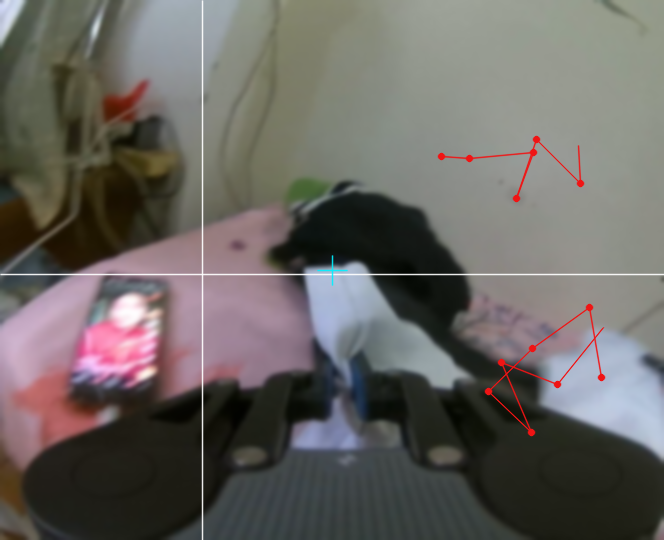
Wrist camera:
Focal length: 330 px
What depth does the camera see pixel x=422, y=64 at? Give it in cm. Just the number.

51.8

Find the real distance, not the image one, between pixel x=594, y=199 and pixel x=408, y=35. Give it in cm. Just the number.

48.1

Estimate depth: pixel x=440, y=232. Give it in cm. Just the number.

62.2

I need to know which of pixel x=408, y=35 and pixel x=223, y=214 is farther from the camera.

pixel x=223, y=214

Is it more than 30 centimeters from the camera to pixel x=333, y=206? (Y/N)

Y

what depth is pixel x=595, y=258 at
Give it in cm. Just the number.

51.5

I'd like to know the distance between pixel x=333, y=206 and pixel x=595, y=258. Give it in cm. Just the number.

54.2

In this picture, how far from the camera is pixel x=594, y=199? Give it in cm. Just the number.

48.4

